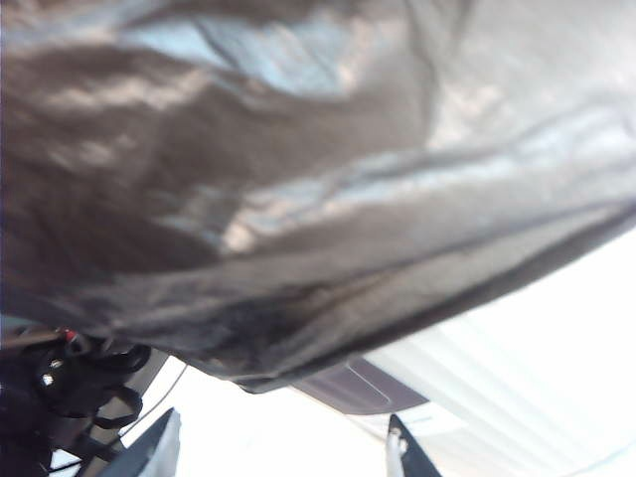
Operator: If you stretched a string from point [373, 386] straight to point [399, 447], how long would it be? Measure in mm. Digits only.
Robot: 60
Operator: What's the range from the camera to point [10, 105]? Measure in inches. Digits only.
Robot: 2.5
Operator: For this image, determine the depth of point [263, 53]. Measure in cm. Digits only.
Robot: 6.2
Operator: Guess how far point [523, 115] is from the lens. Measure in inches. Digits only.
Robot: 2.4
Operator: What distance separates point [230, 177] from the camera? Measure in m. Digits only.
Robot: 0.067
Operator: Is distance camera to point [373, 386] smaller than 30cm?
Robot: yep
